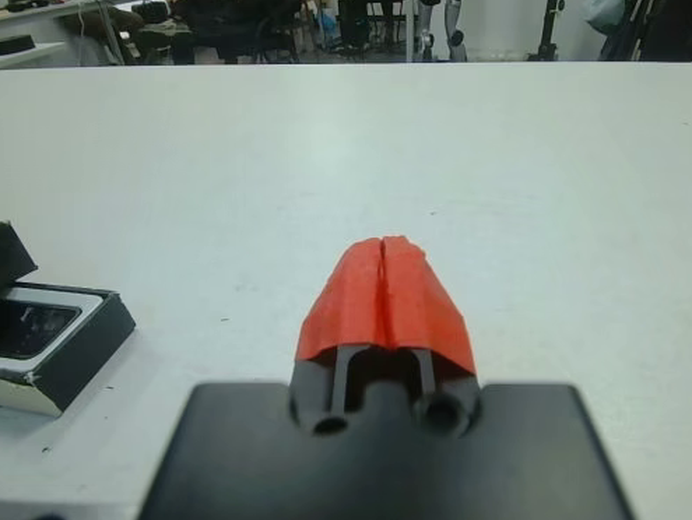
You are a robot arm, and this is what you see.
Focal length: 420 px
> Does the surface at x=682, y=0 appear deeper in the image than the box near x=58, y=358?
Yes.
> the depth at the surface at x=176, y=39? I need it in mm. Use a full sentence.
The range from the camera to the surface at x=176, y=39 is 2440 millimeters.
> Could you check which is nearer to the camera, the surface at x=684, y=394 or the surface at x=568, y=185? Use a full sentence.
Of the surface at x=684, y=394 and the surface at x=568, y=185, the camera is closer to the surface at x=684, y=394.
